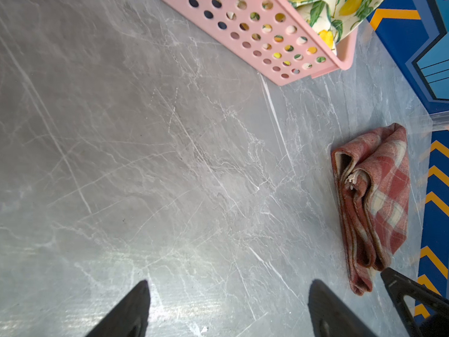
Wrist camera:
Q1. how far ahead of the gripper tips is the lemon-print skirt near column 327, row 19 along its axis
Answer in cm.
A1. 15

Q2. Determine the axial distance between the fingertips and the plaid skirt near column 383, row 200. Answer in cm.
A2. 24

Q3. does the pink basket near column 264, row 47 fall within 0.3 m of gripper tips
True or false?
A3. true

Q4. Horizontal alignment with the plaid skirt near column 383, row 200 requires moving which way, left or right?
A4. right

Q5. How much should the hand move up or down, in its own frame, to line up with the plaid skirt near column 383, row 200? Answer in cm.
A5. 11 down

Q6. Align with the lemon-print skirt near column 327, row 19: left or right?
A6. right

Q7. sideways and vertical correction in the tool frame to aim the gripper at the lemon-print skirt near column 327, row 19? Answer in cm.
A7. 8 to the right, then 12 up

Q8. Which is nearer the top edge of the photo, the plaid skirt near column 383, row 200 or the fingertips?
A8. the plaid skirt near column 383, row 200

